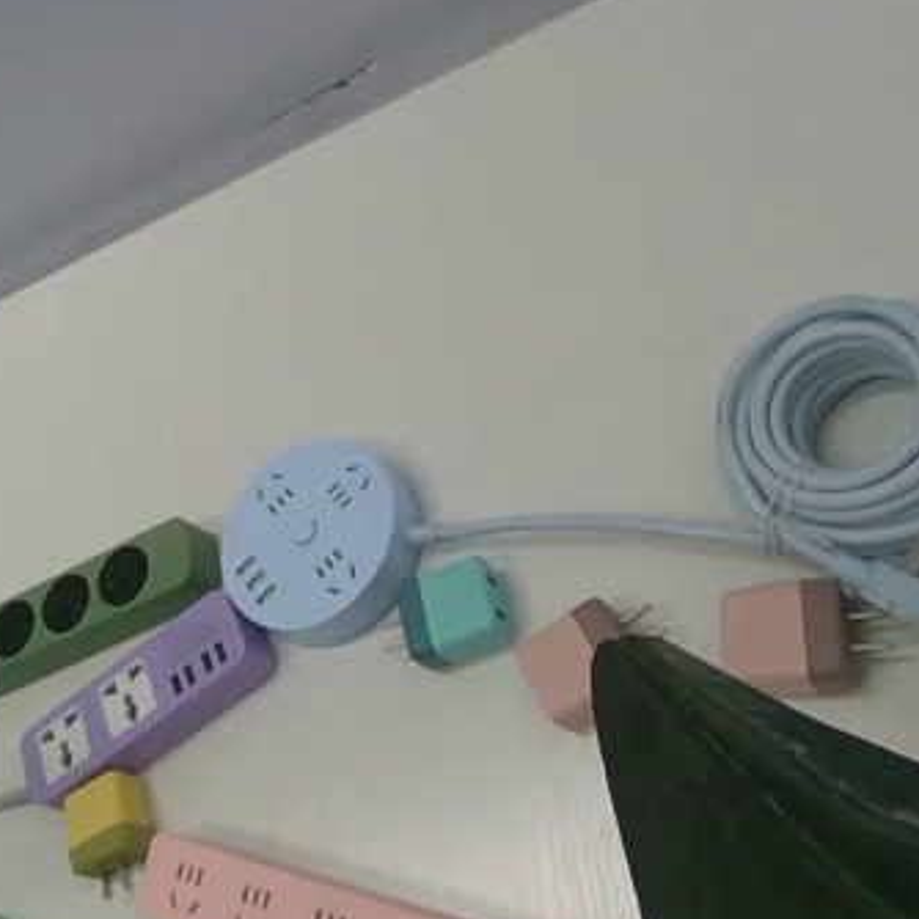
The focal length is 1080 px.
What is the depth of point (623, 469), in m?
0.513
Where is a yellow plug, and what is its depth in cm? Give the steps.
Position in the image: (111, 826)
Edges: (106, 774), (114, 876)
Size in the image = sqrt((114 - 106)^2 + (876 - 774)^2) = 102 px
Physical size ≈ 5.3 cm
Depth = focal length * physical size / size in the image = 1080 * 5.3 / 102 = 56.1 cm
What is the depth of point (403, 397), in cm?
60.3
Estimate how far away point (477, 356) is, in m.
0.585
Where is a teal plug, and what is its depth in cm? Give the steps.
Position in the image: (455, 609)
Edges: (405, 631), (504, 598)
Size in the image = sqrt((504 - 405)^2 + (631 - 598)^2) = 104 px
Physical size ≈ 4.9 cm
Depth = focal length * physical size / size in the image = 1080 * 4.9 / 104 = 50.9 cm
